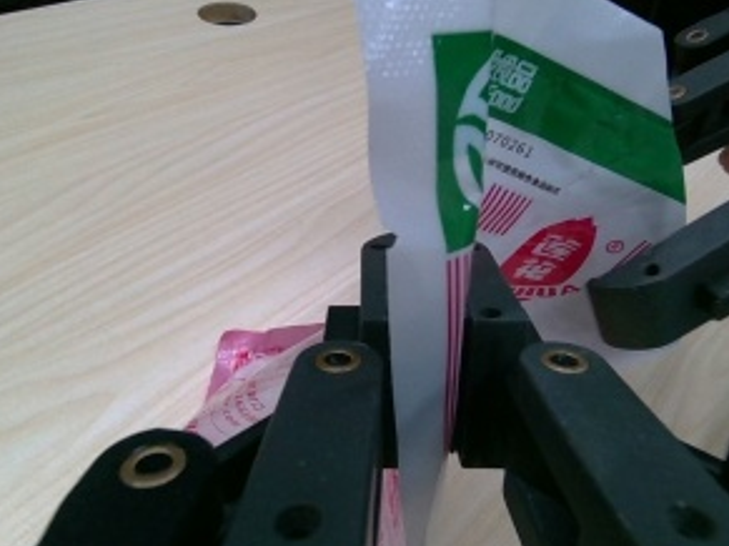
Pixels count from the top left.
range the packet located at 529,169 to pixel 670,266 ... 3 cm
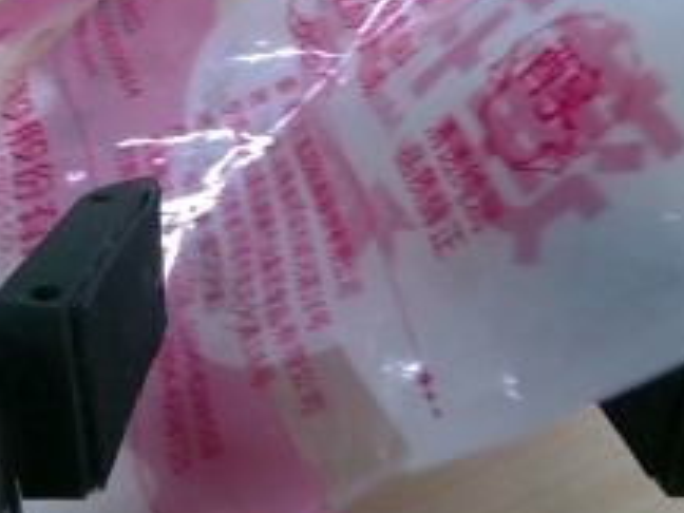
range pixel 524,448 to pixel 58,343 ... 10 cm
